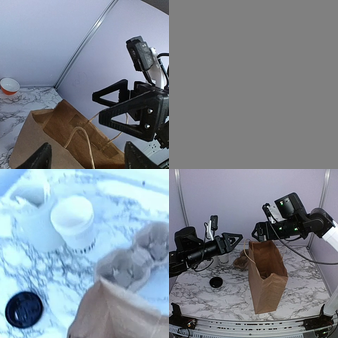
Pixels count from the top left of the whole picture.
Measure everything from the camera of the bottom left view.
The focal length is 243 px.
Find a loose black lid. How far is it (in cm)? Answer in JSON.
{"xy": [24, 309], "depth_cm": 53.4}
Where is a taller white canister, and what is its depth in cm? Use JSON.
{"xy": [32, 212], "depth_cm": 48.6}
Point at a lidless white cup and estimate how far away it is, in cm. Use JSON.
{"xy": [73, 222], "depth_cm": 49.3}
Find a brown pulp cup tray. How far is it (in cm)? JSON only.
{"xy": [141, 257], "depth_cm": 49.6}
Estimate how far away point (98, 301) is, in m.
0.225
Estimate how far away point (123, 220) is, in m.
0.615
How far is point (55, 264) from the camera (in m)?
0.591
